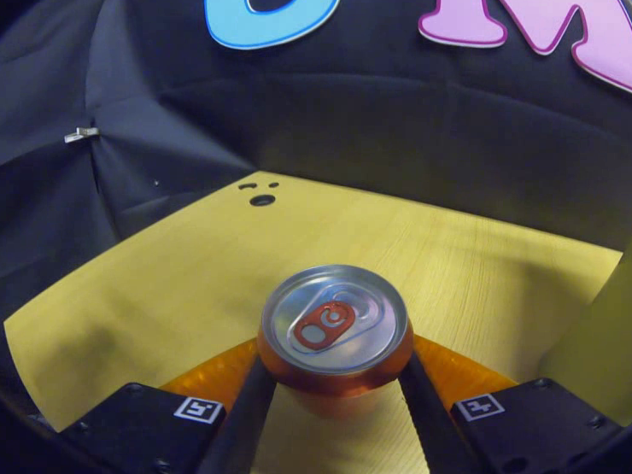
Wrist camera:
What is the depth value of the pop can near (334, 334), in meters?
Close to 0.091m.
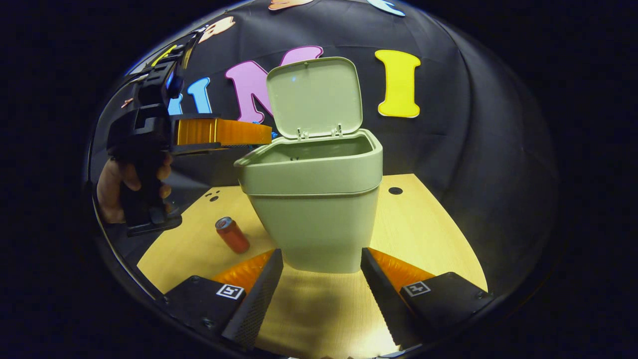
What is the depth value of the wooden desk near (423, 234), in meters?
Close to 0.329m.
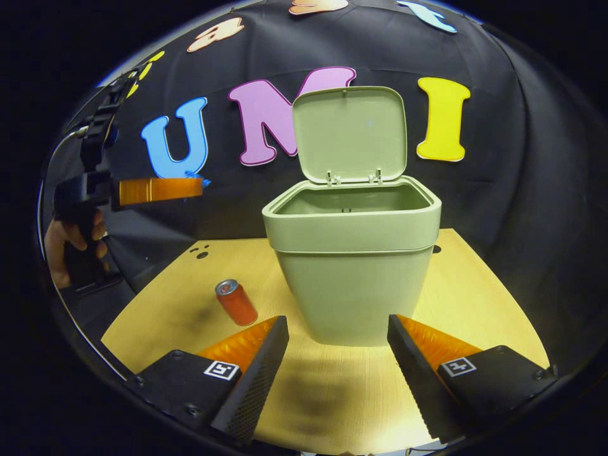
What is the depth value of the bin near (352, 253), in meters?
Close to 0.194m.
